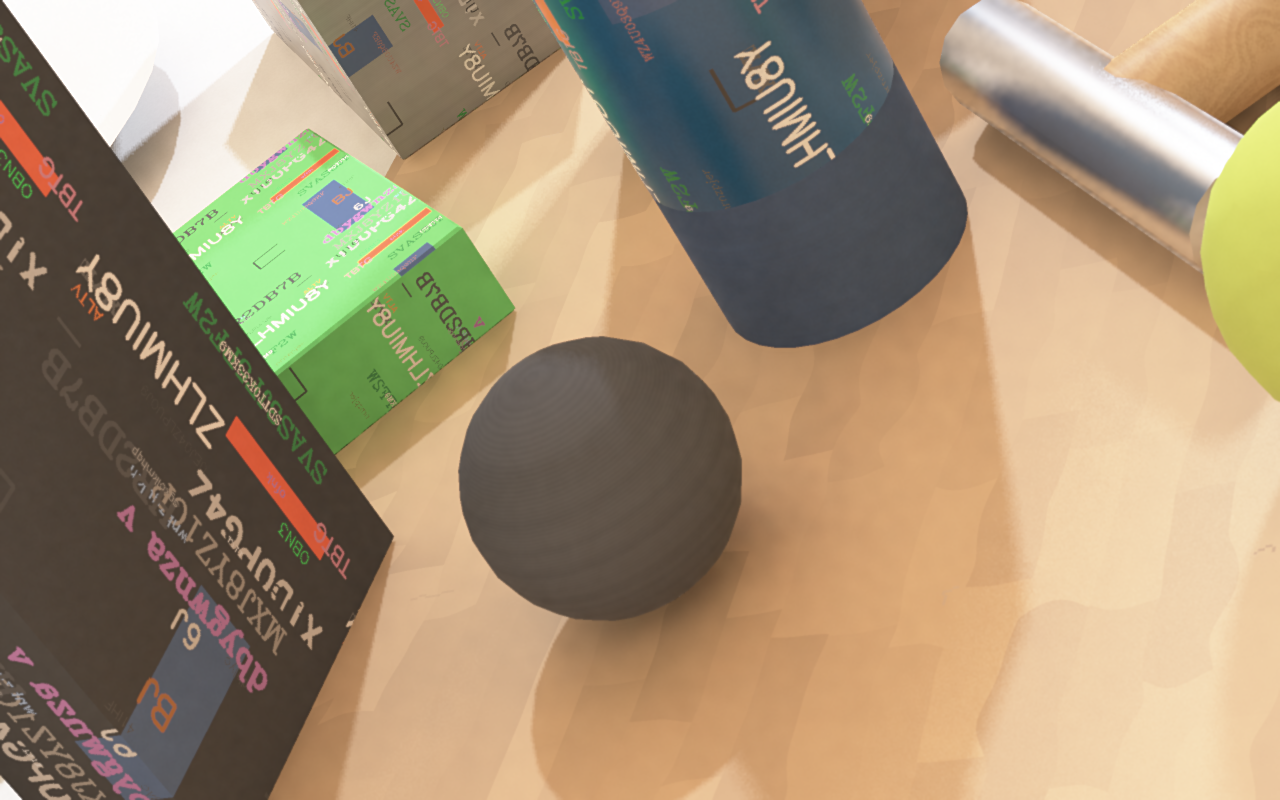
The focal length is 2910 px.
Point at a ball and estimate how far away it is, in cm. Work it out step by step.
Pixel: (600, 478)
Edge pixels: (600, 336), (600, 620)
Size in the image = 620 − 336 = 284 px
Real size ≈ 5.6 cm
Distance = focal length × real size ÷ size in the image = 2910 × 5.6 ÷ 284 = 57.4 cm
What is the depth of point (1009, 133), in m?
0.636
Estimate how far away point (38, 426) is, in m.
0.563
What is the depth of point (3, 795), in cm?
65.5
